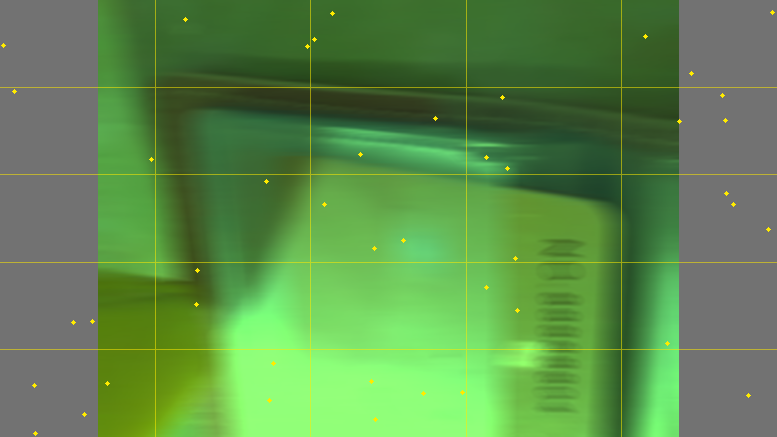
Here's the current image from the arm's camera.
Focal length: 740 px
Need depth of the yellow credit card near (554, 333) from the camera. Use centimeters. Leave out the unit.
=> 9.5
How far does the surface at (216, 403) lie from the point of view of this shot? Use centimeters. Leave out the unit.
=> 15.2
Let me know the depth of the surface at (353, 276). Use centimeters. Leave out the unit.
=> 11.4
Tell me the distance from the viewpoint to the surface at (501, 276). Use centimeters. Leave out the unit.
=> 9.7
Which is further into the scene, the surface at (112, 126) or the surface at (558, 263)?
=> surface at (112, 126)
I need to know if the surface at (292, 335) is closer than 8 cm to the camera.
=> No
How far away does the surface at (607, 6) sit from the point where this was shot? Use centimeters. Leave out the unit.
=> 9.1
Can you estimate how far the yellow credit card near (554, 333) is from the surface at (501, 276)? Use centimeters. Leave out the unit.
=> 1.0
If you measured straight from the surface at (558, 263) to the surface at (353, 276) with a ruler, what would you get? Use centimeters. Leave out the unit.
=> 3.5
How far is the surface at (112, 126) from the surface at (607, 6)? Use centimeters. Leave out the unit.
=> 10.6
